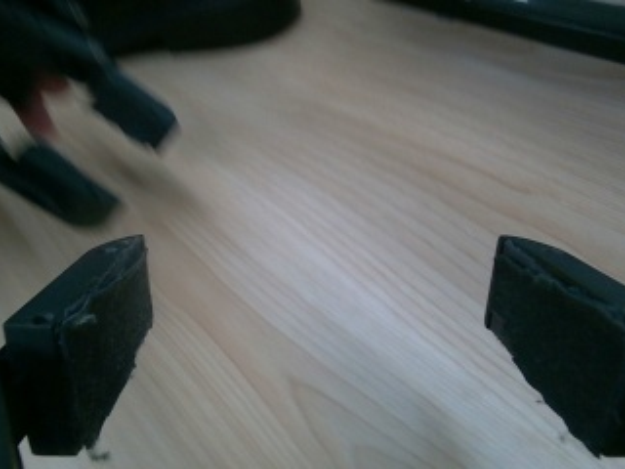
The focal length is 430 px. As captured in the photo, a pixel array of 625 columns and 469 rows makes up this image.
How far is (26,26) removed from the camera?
162 mm

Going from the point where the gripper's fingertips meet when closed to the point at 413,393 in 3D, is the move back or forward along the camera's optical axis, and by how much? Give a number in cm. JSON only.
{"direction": "forward", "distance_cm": 3.8}

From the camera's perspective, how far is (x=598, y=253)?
0.560 feet

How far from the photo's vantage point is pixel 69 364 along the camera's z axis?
0.060m

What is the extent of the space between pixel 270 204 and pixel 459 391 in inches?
4.54

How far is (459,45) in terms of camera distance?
0.841 ft

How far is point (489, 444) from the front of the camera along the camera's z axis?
0.455 feet

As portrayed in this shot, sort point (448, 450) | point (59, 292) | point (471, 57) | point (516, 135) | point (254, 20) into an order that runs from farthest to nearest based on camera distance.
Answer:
1. point (254, 20)
2. point (471, 57)
3. point (516, 135)
4. point (448, 450)
5. point (59, 292)

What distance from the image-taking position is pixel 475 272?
0.173m

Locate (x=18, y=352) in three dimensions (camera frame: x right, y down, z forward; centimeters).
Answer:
(-4.3, 1.7, 5.9)

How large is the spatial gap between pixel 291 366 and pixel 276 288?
3.5 centimetres

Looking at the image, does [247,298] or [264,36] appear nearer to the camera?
[247,298]

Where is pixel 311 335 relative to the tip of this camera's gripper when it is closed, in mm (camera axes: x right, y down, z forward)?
(-2, 33, 54)

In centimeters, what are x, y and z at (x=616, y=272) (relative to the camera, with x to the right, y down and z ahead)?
(11.3, 1.4, 16.5)

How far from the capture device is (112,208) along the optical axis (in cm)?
15.3

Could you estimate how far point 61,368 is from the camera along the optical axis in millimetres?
60

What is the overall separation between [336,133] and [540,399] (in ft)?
0.495

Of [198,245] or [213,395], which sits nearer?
[213,395]

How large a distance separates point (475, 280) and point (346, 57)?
165 millimetres

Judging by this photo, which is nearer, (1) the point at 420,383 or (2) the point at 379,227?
(1) the point at 420,383

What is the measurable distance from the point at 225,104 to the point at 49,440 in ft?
0.741

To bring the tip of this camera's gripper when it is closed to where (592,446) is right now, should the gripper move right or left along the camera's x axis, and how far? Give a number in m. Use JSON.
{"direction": "right", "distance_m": 0.043}

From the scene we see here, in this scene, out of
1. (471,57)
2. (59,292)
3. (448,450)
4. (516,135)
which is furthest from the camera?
(471,57)

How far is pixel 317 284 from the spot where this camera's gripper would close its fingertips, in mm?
68

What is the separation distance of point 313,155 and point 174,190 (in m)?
0.076

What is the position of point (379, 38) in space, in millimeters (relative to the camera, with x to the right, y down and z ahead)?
(43, -125, 273)

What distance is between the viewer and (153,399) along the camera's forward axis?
6.32 inches
